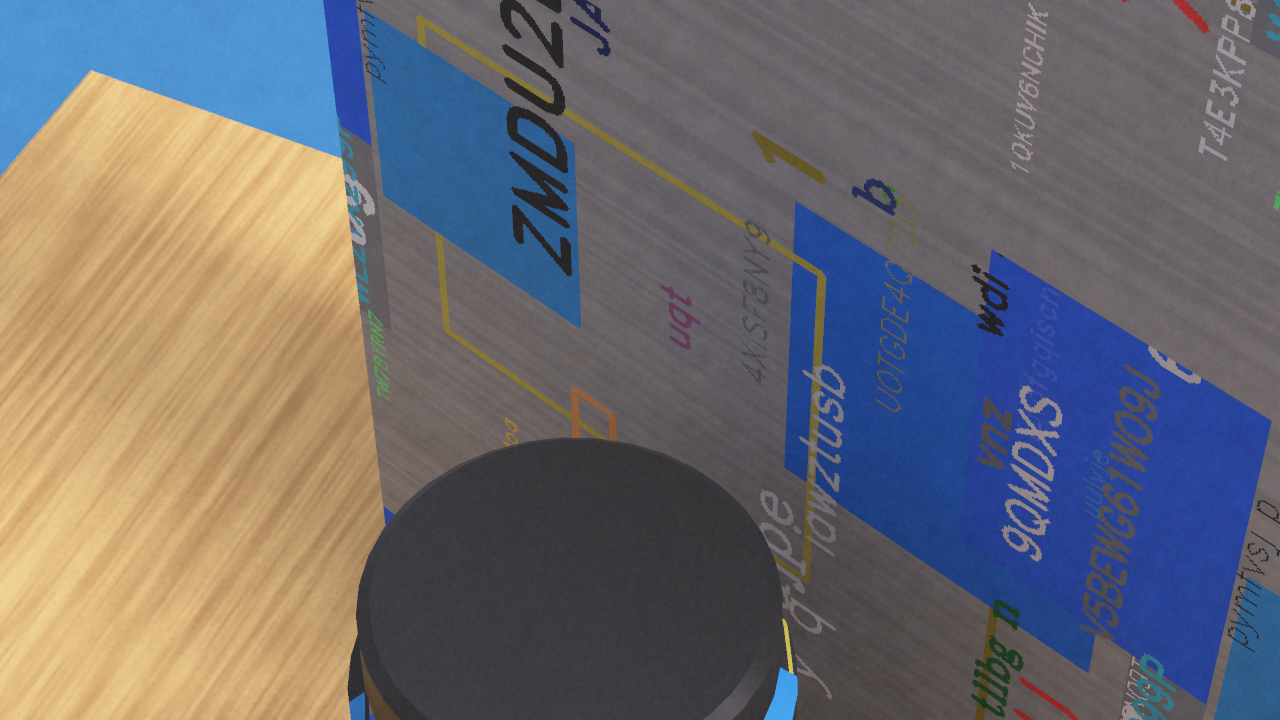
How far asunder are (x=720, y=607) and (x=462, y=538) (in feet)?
0.13

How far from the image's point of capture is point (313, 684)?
0.60m

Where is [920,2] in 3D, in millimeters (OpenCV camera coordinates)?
(36, -45, 392)

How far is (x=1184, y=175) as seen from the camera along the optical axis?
1.235 feet

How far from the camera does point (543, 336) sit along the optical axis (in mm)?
514

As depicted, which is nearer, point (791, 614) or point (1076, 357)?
point (1076, 357)

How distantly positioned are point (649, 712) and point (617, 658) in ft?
0.03

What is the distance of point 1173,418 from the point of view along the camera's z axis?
407 mm

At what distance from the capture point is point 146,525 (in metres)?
0.63

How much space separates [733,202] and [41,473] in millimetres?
240

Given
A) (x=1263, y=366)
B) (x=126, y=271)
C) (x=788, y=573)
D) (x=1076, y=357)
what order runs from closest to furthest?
(x=1263, y=366), (x=1076, y=357), (x=788, y=573), (x=126, y=271)

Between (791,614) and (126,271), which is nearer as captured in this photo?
(791,614)

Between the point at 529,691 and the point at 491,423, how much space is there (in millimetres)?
125

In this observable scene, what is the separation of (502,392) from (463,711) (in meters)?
0.12

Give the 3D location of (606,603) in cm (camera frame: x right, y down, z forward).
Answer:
(-0.5, 3.4, 43.6)

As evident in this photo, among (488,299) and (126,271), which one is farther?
(126,271)

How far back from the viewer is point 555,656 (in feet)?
1.41

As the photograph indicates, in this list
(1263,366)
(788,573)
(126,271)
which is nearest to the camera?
(1263,366)

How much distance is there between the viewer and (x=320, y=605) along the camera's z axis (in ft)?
2.03

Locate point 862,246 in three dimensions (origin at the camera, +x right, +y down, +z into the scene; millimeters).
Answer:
(31, -16, 433)

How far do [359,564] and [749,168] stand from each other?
208 millimetres

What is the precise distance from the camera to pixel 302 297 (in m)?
0.67

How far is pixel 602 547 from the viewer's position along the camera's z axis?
0.44m
